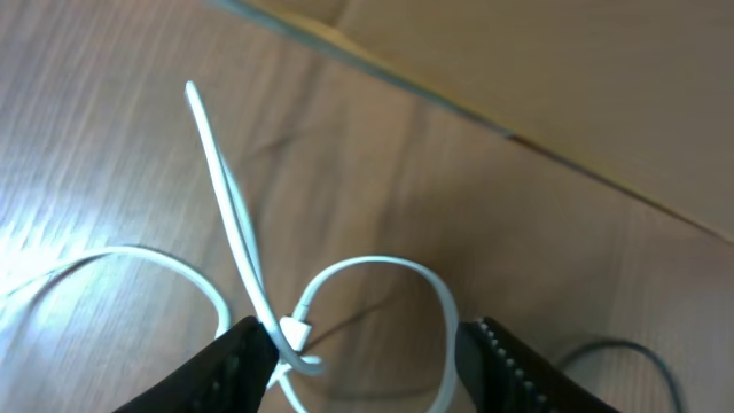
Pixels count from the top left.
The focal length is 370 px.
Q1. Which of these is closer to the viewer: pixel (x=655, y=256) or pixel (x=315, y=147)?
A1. Pixel (x=315, y=147) sits closer.

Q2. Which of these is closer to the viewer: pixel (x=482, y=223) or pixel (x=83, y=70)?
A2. Pixel (x=83, y=70) sits closer.

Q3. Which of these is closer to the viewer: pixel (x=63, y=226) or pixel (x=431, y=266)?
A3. Pixel (x=63, y=226) sits closer.

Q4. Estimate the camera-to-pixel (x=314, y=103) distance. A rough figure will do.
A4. It's about 21cm away.

